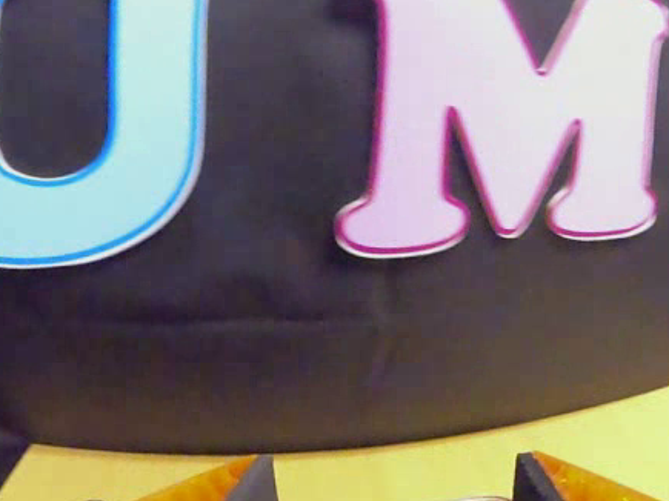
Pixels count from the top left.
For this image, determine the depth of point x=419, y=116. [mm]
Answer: 388 millimeters
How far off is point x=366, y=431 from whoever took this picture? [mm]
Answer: 553 millimeters
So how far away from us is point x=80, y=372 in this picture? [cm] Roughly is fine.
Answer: 47 centimeters
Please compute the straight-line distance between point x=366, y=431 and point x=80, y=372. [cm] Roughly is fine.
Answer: 33 centimeters
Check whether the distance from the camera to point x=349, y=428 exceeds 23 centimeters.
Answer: yes
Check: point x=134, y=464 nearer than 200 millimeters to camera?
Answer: no
